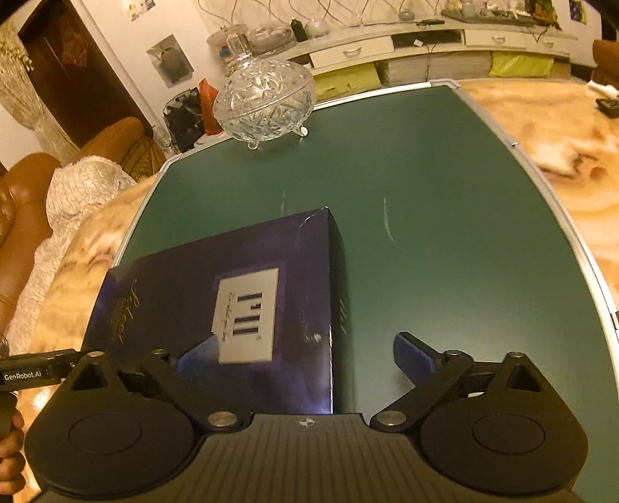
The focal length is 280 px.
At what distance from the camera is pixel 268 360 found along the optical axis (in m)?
0.159

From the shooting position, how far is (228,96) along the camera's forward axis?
329 millimetres

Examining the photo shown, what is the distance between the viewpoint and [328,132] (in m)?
0.371

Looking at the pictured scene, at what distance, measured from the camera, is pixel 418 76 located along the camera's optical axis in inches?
51.73

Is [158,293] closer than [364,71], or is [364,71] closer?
[158,293]

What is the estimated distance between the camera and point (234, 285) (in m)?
0.199

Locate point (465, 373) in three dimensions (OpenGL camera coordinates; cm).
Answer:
(4.8, -3.2, -7.4)

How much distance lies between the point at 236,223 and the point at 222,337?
17.3cm

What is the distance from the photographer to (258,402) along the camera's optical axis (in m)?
0.146

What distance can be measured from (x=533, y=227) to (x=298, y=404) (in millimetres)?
231

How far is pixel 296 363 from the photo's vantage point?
0.500 feet

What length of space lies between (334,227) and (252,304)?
8.9cm

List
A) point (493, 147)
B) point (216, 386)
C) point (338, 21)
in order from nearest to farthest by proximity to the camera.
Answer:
point (216, 386)
point (493, 147)
point (338, 21)

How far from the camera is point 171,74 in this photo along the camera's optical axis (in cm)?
148.8

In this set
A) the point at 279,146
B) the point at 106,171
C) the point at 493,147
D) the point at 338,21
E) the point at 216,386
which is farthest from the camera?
the point at 338,21

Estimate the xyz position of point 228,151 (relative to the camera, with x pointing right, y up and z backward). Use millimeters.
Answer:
(-131, 193, -445)

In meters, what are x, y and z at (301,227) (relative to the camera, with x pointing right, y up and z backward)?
(-0.004, 0.028, -0.210)

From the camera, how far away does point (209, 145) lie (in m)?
0.495

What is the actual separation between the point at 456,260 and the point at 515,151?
17.2 centimetres

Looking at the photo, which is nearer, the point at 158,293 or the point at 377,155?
the point at 158,293

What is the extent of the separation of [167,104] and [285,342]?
2.046 meters

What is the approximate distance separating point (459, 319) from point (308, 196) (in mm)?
196

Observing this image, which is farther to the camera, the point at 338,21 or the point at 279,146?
the point at 338,21
